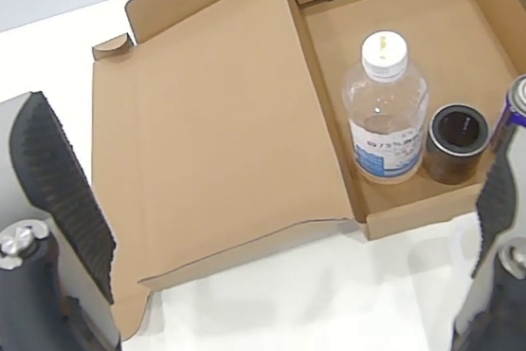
Query: Would tapping the bottle at (x=386, y=92) from the left move it closer to the middle of the image?
Result: no
Query: Where should a text box go to avoid covering the bottle at (x=386, y=92), left or right?
Result: left
